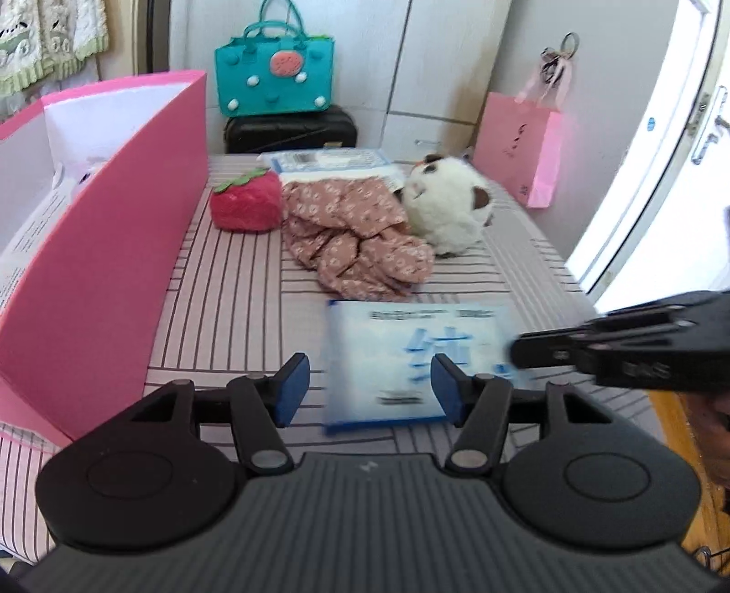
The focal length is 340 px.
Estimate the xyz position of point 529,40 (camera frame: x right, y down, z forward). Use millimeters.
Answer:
(491, -728, 747)

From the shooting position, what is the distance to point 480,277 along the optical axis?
0.263 metres

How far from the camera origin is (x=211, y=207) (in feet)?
0.748

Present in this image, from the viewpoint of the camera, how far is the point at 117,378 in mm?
114

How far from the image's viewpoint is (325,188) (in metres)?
0.209

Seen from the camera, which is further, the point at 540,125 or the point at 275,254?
the point at 540,125

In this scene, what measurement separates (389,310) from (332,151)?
0.205m

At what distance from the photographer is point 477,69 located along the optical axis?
0.918m

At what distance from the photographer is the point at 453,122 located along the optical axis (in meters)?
1.054

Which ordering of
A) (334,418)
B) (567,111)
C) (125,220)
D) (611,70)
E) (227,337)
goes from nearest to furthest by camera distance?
(125,220) < (334,418) < (227,337) < (611,70) < (567,111)

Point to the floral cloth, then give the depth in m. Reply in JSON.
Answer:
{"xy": [356, 242], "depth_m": 0.215}

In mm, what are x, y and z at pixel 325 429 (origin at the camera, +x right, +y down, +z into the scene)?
(-20, 72, 156)

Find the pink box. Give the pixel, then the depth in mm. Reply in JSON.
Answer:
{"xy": [91, 274], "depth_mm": 96}

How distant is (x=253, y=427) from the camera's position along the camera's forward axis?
0.070 metres

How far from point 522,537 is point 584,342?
0.136m

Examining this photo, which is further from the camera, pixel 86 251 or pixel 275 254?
pixel 275 254

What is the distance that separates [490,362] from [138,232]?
0.207 metres

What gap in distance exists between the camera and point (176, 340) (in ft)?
0.566

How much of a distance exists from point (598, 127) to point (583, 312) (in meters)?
0.578
